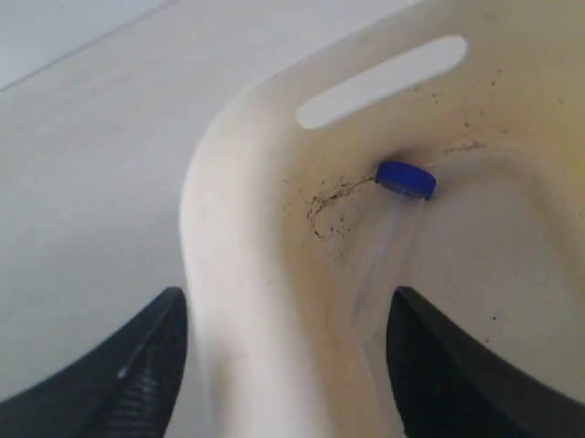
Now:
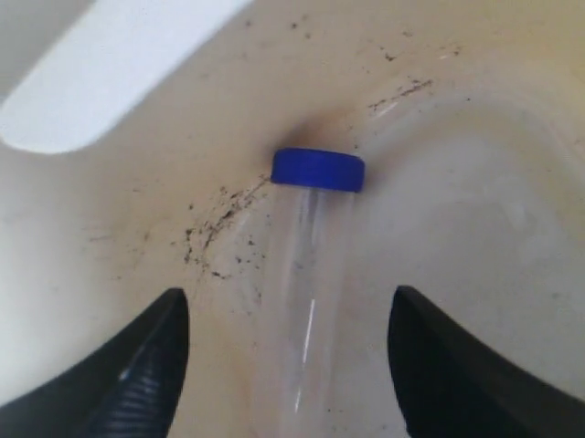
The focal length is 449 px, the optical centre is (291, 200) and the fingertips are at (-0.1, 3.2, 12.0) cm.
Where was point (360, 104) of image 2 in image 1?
[439, 147]
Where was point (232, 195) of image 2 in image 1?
[342, 184]
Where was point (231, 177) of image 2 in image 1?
[349, 172]
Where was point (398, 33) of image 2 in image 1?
[478, 112]
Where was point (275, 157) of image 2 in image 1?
[381, 165]
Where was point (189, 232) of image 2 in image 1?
[315, 198]
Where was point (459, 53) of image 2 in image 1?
[505, 133]
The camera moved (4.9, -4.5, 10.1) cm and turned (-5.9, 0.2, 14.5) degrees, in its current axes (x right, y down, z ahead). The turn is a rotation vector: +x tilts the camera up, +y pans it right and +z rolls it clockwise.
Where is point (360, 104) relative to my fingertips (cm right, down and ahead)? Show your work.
Same point in image 1: (439, 147)
Lens distortion: small
Without the rotation = (439, 147) rotated by (5.9, -0.2, -14.5) degrees = (416, 64)
Shift in x = 416 - 360 = 56 px
Pixels from centre = 416 - 291 = 125 px
Depth = (focal length · move right - pixels from centre · move ahead) / shift = (449 · 4.9 - 125 · 10.1) / 56 = (2200.1 - 1262.5) / 56 = 937.6 / 56 = 16.7 cm
Right of the camera = (x - centre x) · depth / focal length = (360 - 291) · 16.7 / 449 = 2.6 cm
Down from the camera = (y - centre y) · depth / focal length = (104 - 200) · 16.7 / 449 = -3.6 cm
From the fingertips = (right, down, depth) - fingertips = (2.6, -3.6, 16.7) - (-0.1, 3.2, 12.0) = (2.7, -6.8, 4.7) cm
If I closed now, would that point be between the fingertips? no
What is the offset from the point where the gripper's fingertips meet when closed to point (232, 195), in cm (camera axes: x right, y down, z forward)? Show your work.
Same point in image 1: (342, 184)
Lens distortion: small
Without the rotation = (342, 184) rotated by (5.9, -0.2, -14.5) degrees = (329, 126)
Shift in x = 329 - 232 = 97 px
Pixels from centre = 329 - 291 = 38 px
Depth = (focal length · move right - pixels from centre · move ahead) / shift = (449 · 4.9 - 38 · 10.1) / 97 = (2200.1 - 383.8) / 97 = 1816.3 / 97 = 18.7 cm
Right of the camera = (x - centre x) · depth / focal length = (232 - 291) · 18.7 / 449 = -2.5 cm
Down from the camera = (y - centre y) · depth / focal length = (195 - 200) · 18.7 / 449 = -0.2 cm
From the fingertips = (right, down, depth) - fingertips = (-2.5, -0.2, 18.7) - (-0.1, 3.2, 12.0) = (-2.4, -3.4, 6.7) cm
If I closed now, would that point be between the fingertips? no
